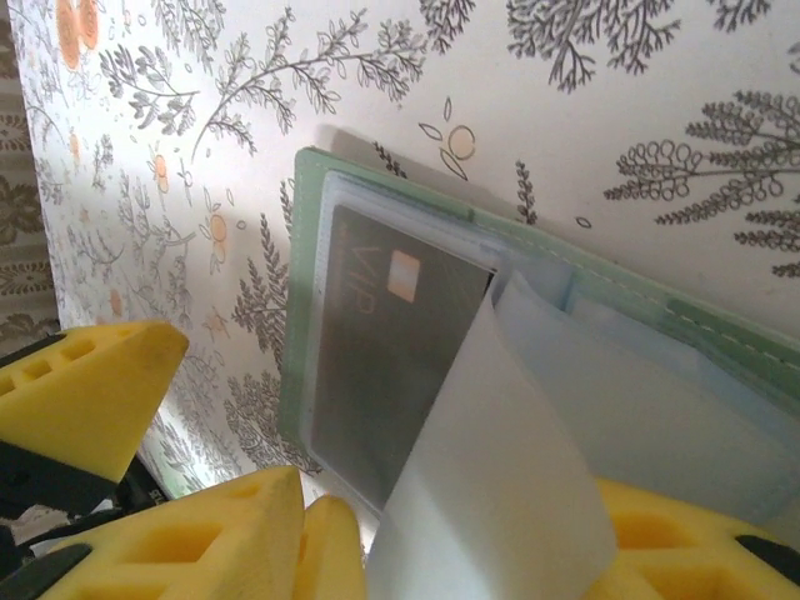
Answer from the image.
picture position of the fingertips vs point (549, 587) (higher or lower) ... higher
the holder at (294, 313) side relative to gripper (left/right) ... left
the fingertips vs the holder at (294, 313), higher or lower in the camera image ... lower
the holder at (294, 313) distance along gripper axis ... 73 millimeters
